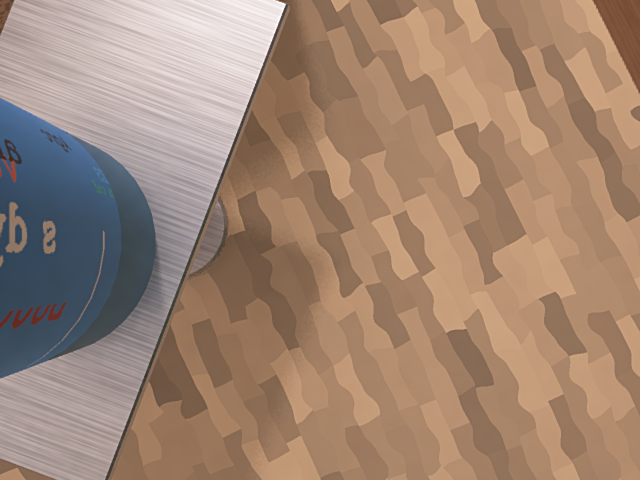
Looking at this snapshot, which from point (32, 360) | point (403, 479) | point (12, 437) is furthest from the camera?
point (403, 479)

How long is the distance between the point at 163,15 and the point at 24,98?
0.215 feet

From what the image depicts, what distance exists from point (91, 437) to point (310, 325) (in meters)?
0.185

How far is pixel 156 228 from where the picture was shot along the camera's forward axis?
229 mm

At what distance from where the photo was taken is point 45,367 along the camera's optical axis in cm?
22.7

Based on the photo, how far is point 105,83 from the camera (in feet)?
0.759

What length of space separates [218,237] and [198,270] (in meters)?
0.026

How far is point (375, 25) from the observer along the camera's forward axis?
397 mm

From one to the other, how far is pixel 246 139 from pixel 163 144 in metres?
0.167

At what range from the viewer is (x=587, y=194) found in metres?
0.393

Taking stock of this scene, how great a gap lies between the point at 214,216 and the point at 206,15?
17.1 centimetres

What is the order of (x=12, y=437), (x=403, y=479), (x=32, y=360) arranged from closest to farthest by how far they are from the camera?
(x=32, y=360)
(x=12, y=437)
(x=403, y=479)

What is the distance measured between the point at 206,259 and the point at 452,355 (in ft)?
0.587

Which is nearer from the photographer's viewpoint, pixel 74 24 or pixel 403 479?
pixel 74 24

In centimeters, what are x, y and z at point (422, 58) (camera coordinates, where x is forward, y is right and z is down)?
(39.6, 7.1, -12.6)

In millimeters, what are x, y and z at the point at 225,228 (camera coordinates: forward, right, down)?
(385, -64, -8)

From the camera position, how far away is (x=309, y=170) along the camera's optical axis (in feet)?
1.291

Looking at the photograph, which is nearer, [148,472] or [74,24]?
[74,24]

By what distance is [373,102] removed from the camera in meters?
0.395

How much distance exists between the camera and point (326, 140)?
0.394 meters

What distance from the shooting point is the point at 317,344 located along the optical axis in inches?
15.32

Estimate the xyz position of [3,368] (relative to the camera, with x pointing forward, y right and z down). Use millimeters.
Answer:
(149, -82, 33)
